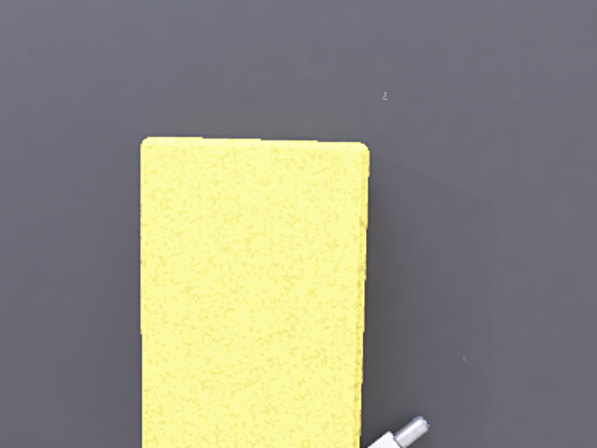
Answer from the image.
- How far away from the viewer does the sponge @ (253,306) sit (metres)? Tell me briefly.
- Looks like 0.232 metres.
- How far away from the viewer does the point at (57,233) sit (metres)? Tell me briefly.
- Looks like 0.265 metres.
- How far away from the viewer does the point at (539,183) sit (metres)? Tell me briefly.
- Looks like 0.261 metres.
- How far away from the viewer does the point at (183,274) sit (metres)? Tell me briefly.
- Looks like 0.232 metres.
- How far away from the viewer does the point at (455,162) sit (metres)? Tell me briefly.
- Looks like 0.261 metres.
- How far away from the viewer does the point at (587,360) sit (metres)? Tell me briefly.
- Looks like 0.263 metres.
